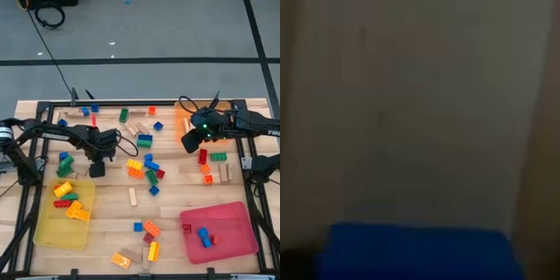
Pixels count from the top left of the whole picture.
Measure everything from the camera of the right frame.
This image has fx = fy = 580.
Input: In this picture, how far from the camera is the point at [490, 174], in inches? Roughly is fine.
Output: Roughly 4 in.
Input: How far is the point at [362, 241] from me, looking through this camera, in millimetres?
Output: Looks like 87 mm.
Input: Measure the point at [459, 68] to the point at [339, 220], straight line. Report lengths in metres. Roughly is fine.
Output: I get 0.03 m.
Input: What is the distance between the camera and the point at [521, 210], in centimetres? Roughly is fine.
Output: Roughly 9 cm from the viewpoint.
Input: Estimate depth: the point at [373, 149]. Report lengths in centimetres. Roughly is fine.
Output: The point at [373, 149] sits about 9 cm away.
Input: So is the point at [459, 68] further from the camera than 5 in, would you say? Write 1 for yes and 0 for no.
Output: 0
